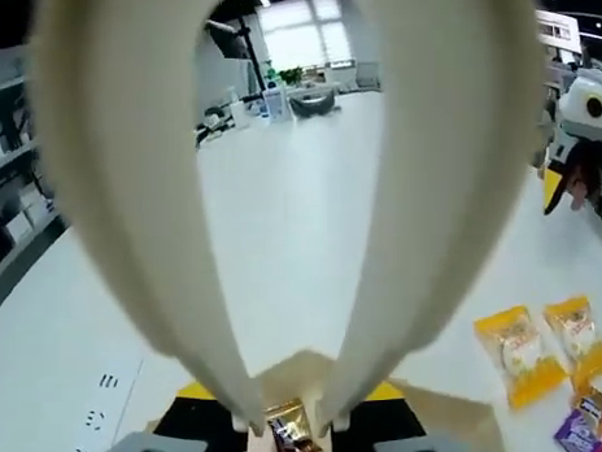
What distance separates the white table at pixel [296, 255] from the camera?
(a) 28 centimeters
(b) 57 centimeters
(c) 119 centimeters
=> a
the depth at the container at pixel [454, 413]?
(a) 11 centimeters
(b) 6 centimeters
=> a
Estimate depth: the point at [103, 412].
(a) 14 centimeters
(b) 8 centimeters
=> a
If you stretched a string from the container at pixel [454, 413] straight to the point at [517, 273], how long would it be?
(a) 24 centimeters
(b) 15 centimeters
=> b
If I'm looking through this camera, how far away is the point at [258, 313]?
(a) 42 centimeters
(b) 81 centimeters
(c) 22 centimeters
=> c
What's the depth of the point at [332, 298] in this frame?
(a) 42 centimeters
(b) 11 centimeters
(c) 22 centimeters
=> c
